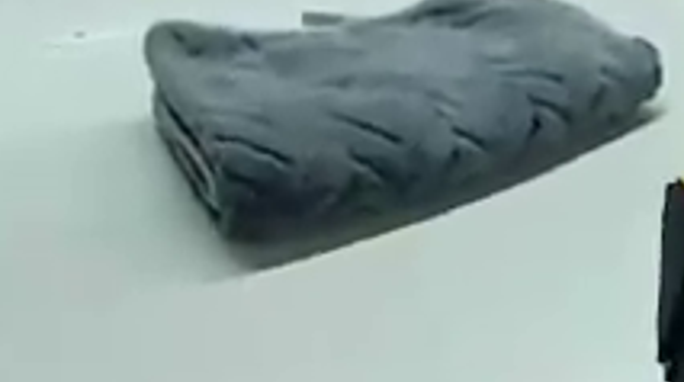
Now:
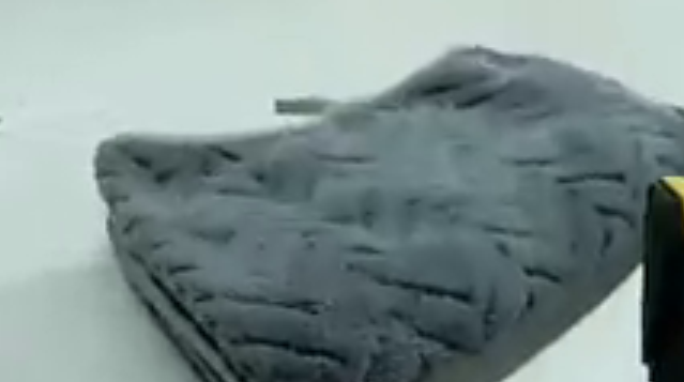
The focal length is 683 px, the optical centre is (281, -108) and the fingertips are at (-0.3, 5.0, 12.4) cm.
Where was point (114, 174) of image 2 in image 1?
[157, 48]
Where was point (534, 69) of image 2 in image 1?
[526, 1]
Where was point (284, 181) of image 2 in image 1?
[291, 65]
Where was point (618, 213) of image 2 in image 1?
[549, 105]
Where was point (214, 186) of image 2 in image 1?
[234, 62]
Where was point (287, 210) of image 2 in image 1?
[287, 82]
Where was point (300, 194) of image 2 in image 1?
[301, 74]
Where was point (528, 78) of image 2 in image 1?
[515, 6]
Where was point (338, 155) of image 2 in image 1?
[339, 48]
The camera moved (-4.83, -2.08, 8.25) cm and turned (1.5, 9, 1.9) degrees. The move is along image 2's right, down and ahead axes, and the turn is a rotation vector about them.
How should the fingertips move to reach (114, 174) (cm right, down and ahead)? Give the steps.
Same point in image 1: (157, 48)
Lens distortion: too large to triangulate
Depth: about 25.1 cm
Right of the camera: about -6.7 cm
Down from the camera: about 11.3 cm
From the fingertips = (right, down, depth) - fingertips = (-6.7, 11.3, 25.1) - (-0.3, 5.0, 12.4) = (-6.4, 6.3, 12.7) cm
Between the fingers? no
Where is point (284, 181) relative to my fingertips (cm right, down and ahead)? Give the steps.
Same point in image 1: (291, 65)
Lens distortion: too large to triangulate
Depth: about 26.3 cm
Right of the camera: about 0.1 cm
Down from the camera: about 11.9 cm
From the fingertips = (right, down, depth) - fingertips = (0.1, 11.9, 26.3) - (-0.3, 5.0, 12.4) = (0.4, 6.9, 13.9) cm
Between the fingers? no
